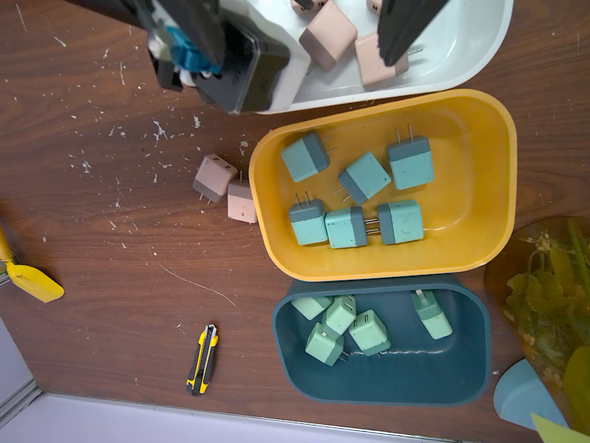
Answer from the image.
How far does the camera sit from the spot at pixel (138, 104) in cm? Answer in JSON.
{"answer_cm": 33.4}

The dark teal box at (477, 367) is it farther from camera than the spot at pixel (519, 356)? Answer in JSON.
{"answer": false}

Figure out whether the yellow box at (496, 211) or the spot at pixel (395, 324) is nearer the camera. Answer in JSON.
{"answer": "yellow box at (496, 211)"}

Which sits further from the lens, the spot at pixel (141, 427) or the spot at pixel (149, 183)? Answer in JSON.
{"answer": "spot at pixel (141, 427)"}

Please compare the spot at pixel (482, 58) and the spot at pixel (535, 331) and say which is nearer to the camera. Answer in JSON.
{"answer": "spot at pixel (482, 58)"}

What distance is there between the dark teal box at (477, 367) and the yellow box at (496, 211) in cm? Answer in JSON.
{"answer_cm": 18.0}

